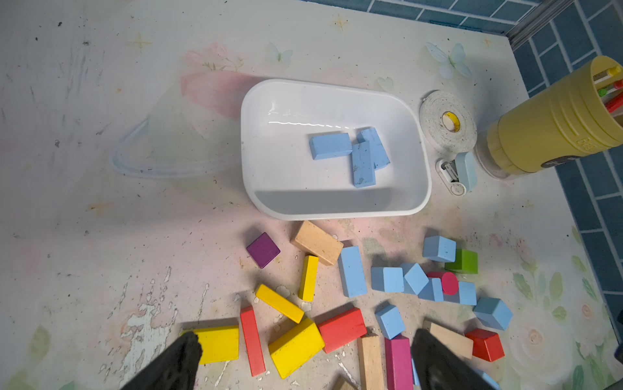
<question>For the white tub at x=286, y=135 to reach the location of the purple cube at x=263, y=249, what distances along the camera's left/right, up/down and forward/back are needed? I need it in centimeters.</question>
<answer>left: 2.1, down: 14.6, back: 7.0</answer>
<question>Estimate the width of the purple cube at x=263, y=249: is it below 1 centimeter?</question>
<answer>no</answer>
